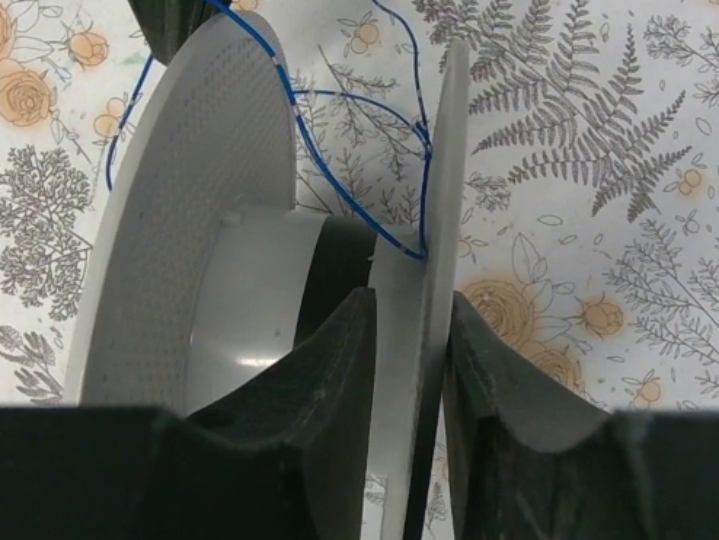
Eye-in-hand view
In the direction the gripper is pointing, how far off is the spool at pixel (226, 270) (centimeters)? 2.4
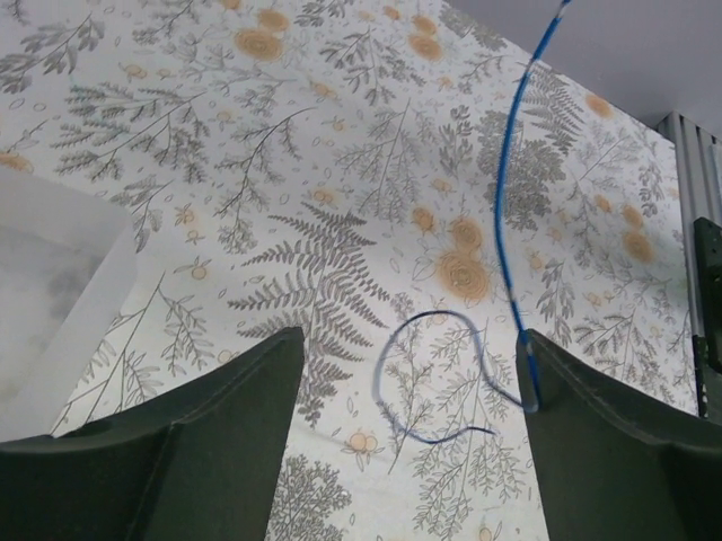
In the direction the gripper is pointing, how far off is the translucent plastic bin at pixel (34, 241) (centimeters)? 10.2
